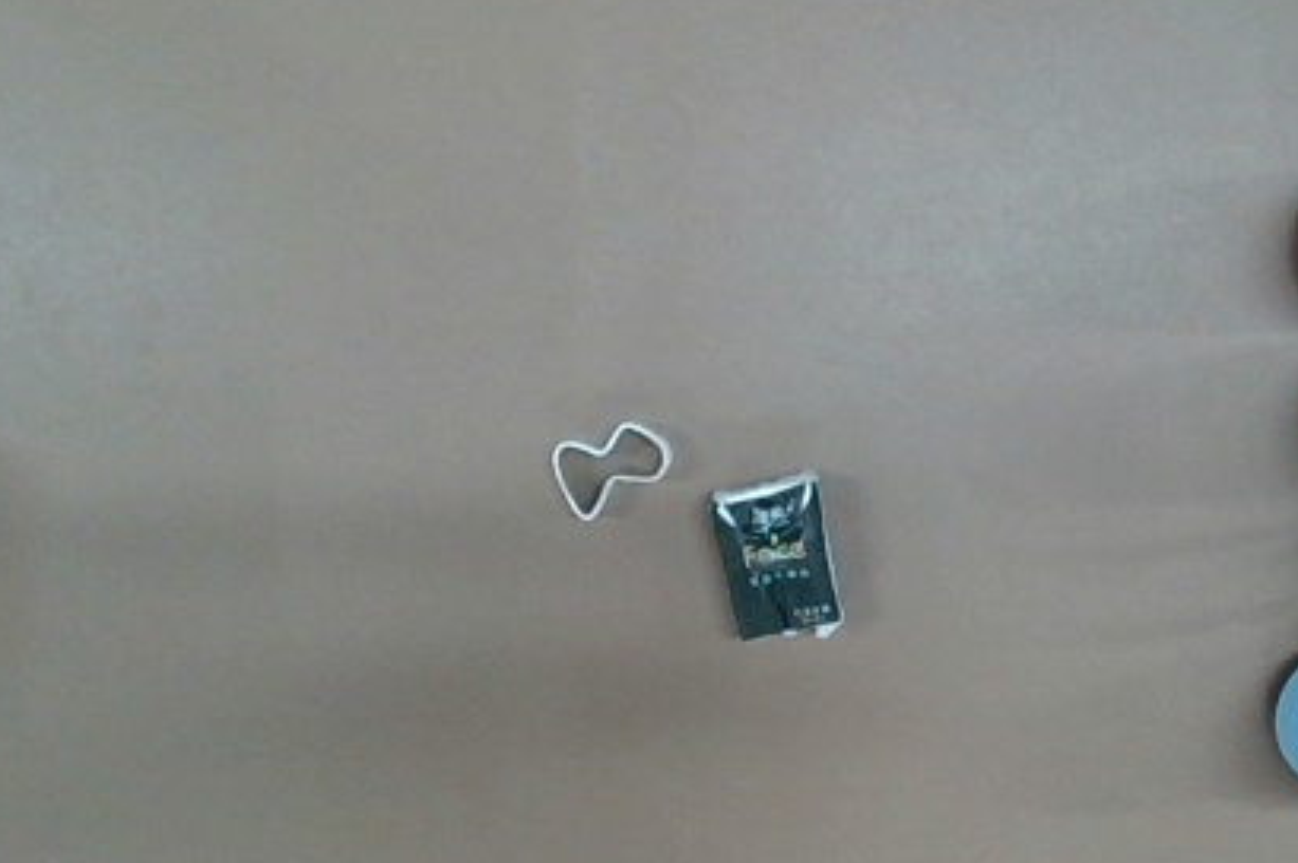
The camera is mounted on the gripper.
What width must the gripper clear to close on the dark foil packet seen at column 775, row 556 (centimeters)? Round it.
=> 5 cm
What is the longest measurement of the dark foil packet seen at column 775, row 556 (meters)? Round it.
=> 0.08 m
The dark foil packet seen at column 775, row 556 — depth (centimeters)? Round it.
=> 60 cm
